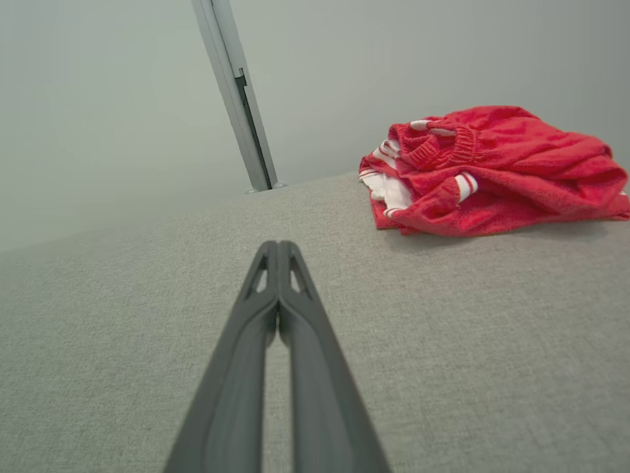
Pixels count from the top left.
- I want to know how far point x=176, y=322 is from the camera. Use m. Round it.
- 0.25 metres
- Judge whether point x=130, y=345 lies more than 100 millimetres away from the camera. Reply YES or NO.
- YES
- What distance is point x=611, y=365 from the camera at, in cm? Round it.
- 19 centimetres
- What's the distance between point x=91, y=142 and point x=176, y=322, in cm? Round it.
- 66 centimetres
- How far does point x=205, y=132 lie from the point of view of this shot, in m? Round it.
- 0.69 metres
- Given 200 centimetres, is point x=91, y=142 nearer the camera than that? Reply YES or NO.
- YES
